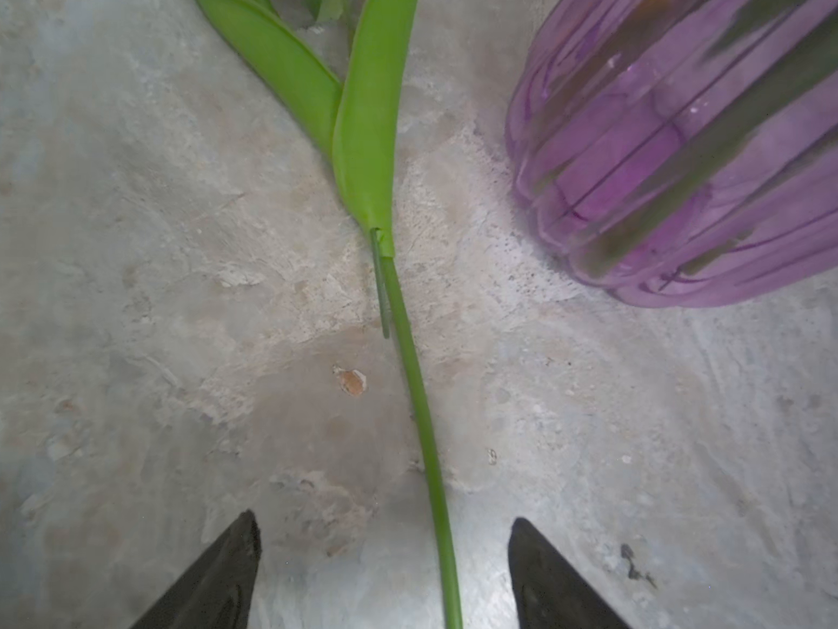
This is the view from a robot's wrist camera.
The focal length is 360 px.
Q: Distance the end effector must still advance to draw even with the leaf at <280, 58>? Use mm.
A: 87 mm forward.
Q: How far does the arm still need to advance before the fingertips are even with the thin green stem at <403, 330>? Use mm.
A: 46 mm along the approach axis.
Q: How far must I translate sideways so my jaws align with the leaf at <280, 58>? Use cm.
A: 4 cm left, roughly.
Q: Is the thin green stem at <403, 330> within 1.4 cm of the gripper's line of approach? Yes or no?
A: No
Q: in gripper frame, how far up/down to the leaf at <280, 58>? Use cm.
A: It's 11 cm up in the gripper's frame.
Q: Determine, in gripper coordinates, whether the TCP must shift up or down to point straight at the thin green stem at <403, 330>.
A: You'd move up.
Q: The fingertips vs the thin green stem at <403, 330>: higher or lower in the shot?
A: The fingertips are lower in the shot.
